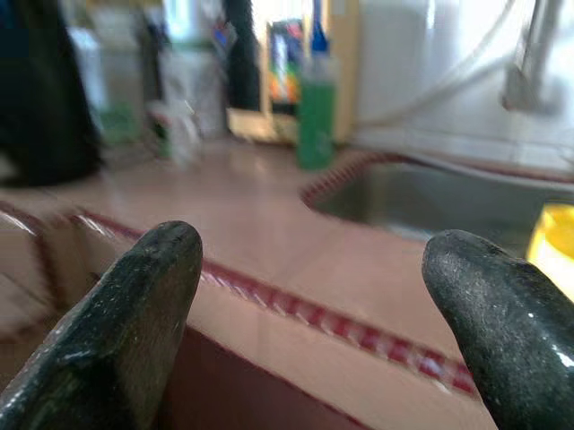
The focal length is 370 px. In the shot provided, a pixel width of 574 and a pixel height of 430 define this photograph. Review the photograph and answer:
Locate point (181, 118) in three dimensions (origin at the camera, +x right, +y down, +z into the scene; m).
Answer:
(-0.166, -0.143, 0.553)

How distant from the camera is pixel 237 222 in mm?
397

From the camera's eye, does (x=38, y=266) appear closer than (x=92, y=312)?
No

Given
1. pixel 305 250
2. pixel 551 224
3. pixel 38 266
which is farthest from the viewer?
pixel 38 266

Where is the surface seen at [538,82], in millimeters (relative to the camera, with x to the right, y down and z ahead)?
(401, -210, 585)

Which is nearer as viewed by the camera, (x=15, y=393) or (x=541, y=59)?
(x=15, y=393)

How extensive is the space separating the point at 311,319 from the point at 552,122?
57.8cm

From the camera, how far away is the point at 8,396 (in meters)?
0.051

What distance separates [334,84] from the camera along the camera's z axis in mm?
534

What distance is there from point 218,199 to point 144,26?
62.7 centimetres

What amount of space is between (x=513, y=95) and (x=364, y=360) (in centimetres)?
51.0

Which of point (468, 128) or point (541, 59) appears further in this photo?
point (468, 128)

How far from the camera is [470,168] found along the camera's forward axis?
1.972 feet

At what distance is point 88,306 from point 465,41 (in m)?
0.718

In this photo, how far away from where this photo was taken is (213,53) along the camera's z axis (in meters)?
0.740

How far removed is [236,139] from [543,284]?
2.449 ft

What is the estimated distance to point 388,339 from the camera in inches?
9.27

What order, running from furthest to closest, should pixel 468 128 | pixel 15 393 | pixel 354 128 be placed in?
pixel 354 128
pixel 468 128
pixel 15 393

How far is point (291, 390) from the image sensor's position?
1.014 ft

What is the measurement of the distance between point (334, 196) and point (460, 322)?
458 millimetres

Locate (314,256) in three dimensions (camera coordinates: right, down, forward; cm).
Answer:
(2.1, 4.0, 33.1)

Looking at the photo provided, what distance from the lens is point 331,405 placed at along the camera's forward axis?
0.268 metres

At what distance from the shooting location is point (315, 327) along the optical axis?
9.95 inches
